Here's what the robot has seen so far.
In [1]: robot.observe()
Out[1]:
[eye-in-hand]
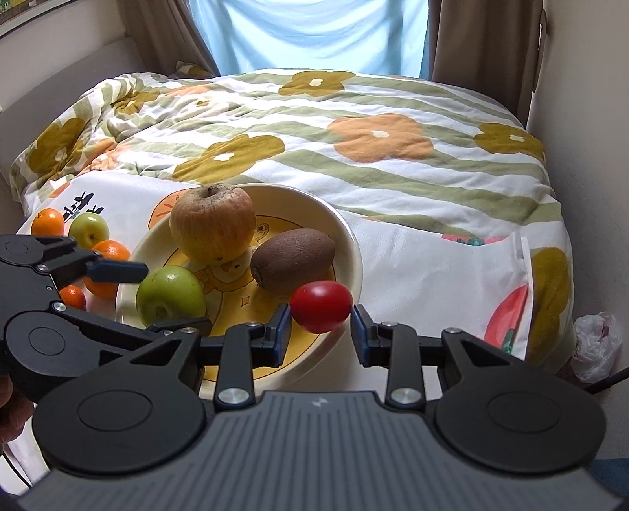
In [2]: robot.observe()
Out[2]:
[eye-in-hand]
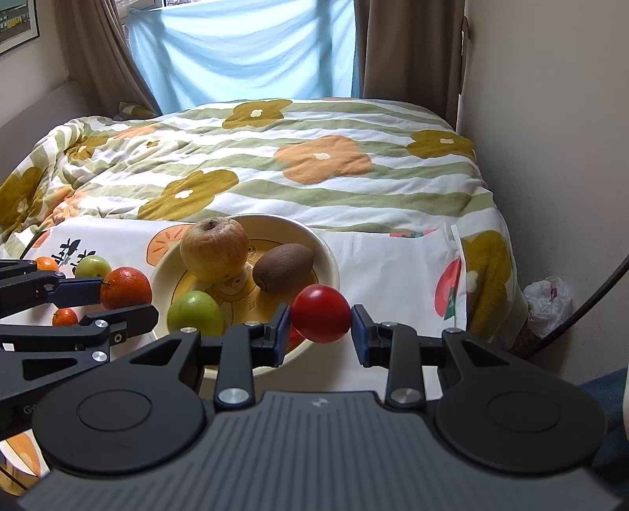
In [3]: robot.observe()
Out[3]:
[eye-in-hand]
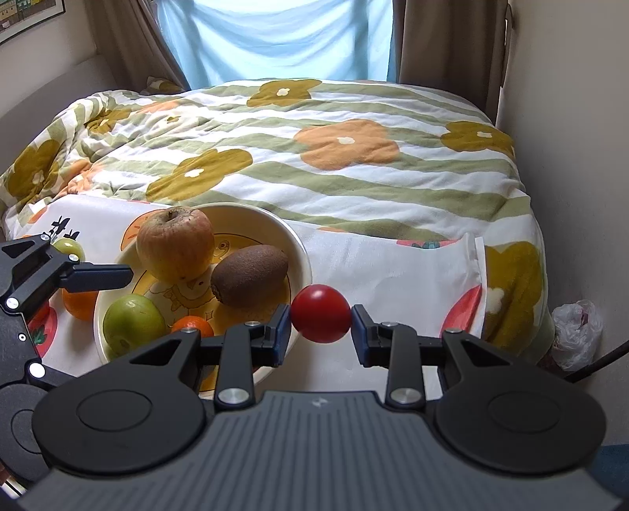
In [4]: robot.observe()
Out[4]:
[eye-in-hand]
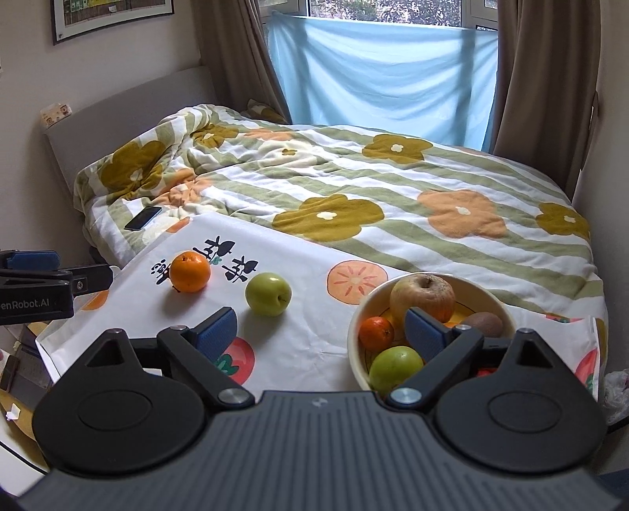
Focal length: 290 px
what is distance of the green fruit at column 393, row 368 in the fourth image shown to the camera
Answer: Approx. 0.241 metres
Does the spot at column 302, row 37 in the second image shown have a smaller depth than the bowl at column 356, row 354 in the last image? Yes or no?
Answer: No
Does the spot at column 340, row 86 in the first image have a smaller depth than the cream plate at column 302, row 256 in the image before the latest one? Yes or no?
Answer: No
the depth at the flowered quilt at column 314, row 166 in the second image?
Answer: Approx. 0.801 metres
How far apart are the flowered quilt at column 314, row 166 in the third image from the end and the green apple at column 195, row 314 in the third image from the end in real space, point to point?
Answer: Approx. 0.644 metres
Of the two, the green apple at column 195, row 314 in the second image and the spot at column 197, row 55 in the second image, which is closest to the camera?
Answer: The green apple at column 195, row 314 in the second image
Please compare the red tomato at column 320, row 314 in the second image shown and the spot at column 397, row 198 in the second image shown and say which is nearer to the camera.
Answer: The red tomato at column 320, row 314 in the second image shown
